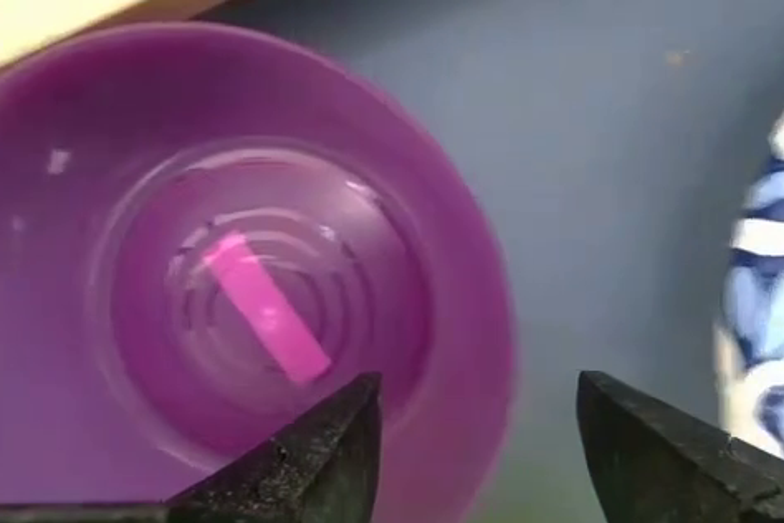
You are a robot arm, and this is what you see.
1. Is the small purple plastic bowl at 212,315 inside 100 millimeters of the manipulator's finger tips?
yes
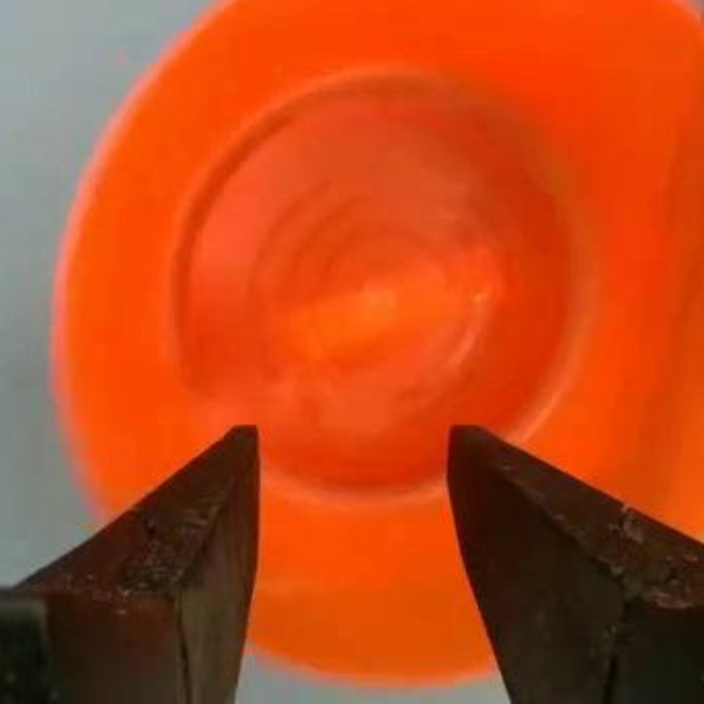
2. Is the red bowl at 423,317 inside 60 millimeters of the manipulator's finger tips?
yes
